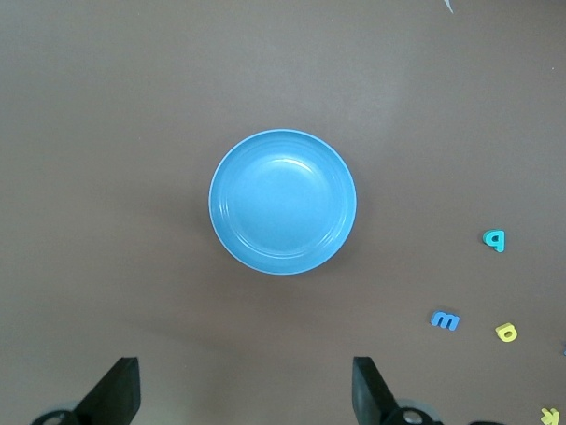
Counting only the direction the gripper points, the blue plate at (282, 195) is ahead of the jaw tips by 13.5 inches.
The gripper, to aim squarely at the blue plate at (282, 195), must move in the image up.
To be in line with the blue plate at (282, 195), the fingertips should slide 1.1 inches to the right.
